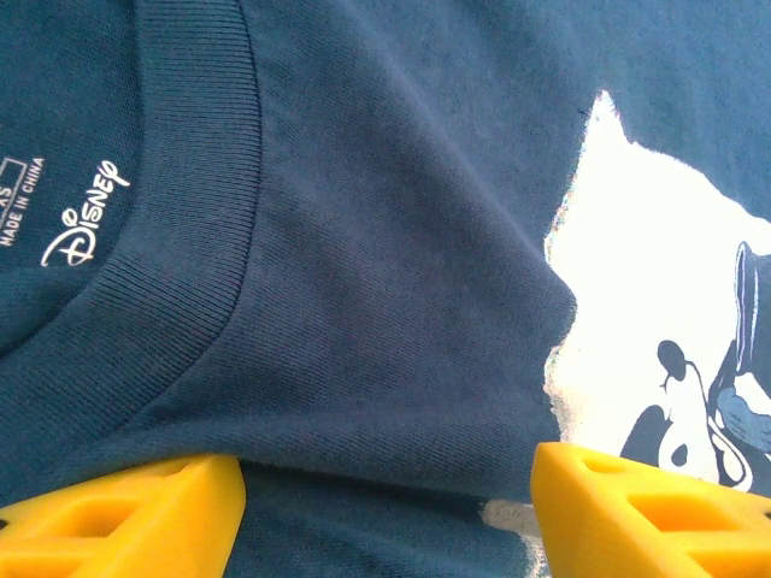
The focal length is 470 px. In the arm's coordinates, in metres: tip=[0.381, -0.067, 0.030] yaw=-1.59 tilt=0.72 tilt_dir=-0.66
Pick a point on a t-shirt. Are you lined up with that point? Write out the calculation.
T-shirt: pixel (398, 301)
Spot straight below the gripper: (382, 469)
Offset right in the image ≈ 0.009 m
Offset up in the image ≈ 0.034 m
Image right, in the arm's axes = (cos(yaw), sin(yaw)) = (cos(-1.59), sin(-1.59)) = (-0.019, -1.000)
Image up, in the arm's axes = (-sin(yaw), cos(yaw)) = (1.000, -0.019)
Move = offset right · image right + offset up · image up = 0.009 · (-0.019, -1.000) + 0.034 · (1.000, -0.019) = (0.034, -0.010) m
Goal = tip + move = (0.381, -0.067) + (0.034, -0.010) = (0.415, -0.077) m
Length of the move = √(0.034² + (-0.010)²) = 0.035 m
Lined up (within 0.02 m)? 0.035 ≥ 0.02, so no
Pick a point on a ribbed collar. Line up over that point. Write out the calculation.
Ribbed collar: pixel (205, 181)
Spot straight below the gripper: (382, 469)
Offset right in the image ≈ -0.033 m
Offset up in the image ≈ 0.055 m
Image right, in the arm's axes = (cos(yaw), sin(yaw)) = (cos(-1.59), sin(-1.59)) = (-0.019, -1.000)
Image up, in the arm's axes = (-sin(yaw), cos(yaw)) = (1.000, -0.019)
Move = offset right · image right + offset up · image up = -0.033 · (-0.019, -1.000) + 0.055 · (1.000, -0.019) = (0.056, 0.032) m
Goal = tip + move = (0.381, -0.067) + (0.056, 0.032) = (0.437, -0.035) m
Length of the move = √(0.056² + 0.032²) = 0.064 m
Lined up to begin with (within 0.02 m)? 0.064 ≥ 0.02, so no
